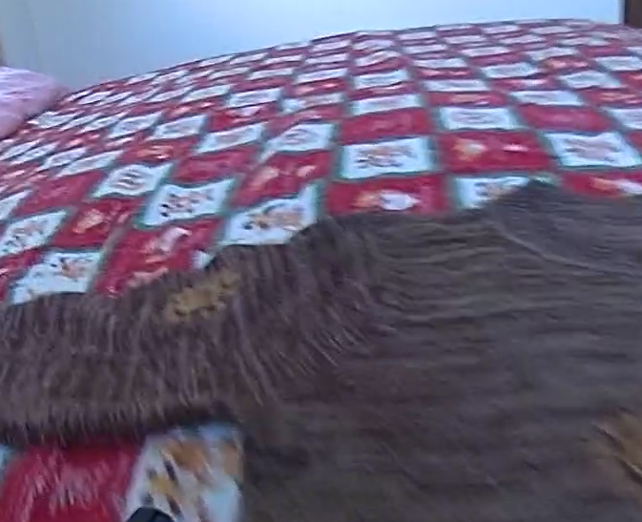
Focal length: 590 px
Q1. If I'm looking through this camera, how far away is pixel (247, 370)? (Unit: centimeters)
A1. 28.6 centimeters

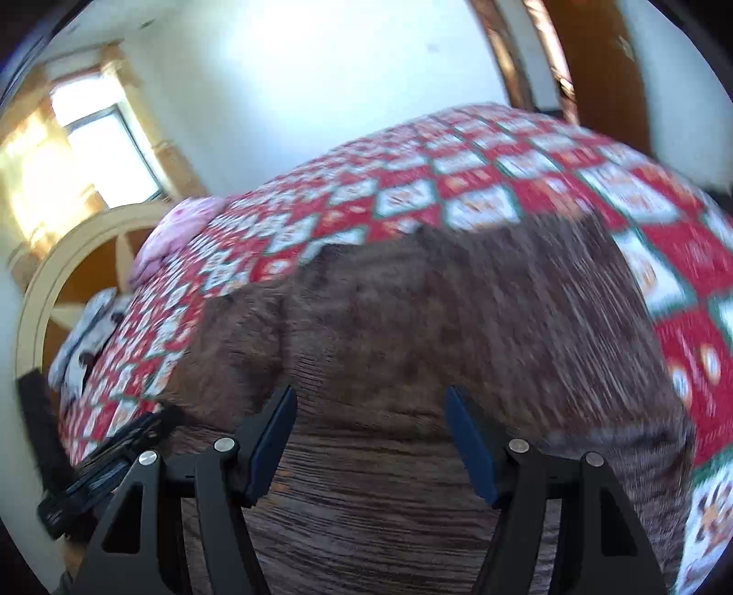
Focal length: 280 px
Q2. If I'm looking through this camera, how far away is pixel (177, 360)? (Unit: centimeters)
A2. 33.8 centimeters

